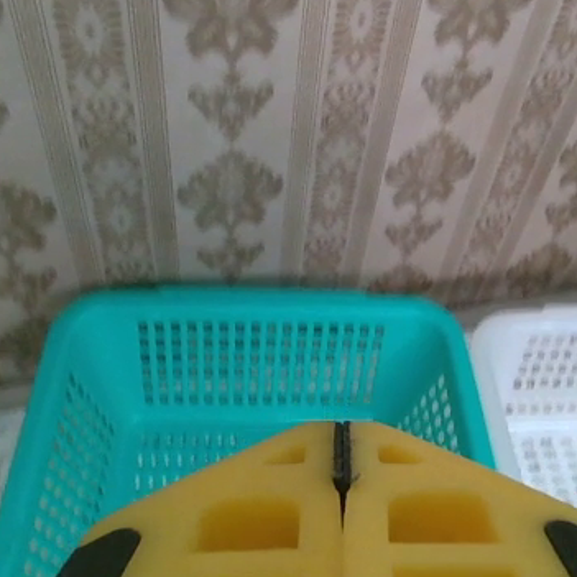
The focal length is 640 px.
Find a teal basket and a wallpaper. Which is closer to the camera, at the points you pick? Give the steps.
Teal basket: pixel (161, 382), depth ≈ 44.6 cm
Wallpaper: pixel (461, 63), depth ≈ 39.1 cm
Depths: 39.1 < 44.6
Answer: wallpaper
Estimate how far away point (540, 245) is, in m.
0.561
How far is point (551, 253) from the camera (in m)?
0.576
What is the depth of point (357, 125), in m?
0.405
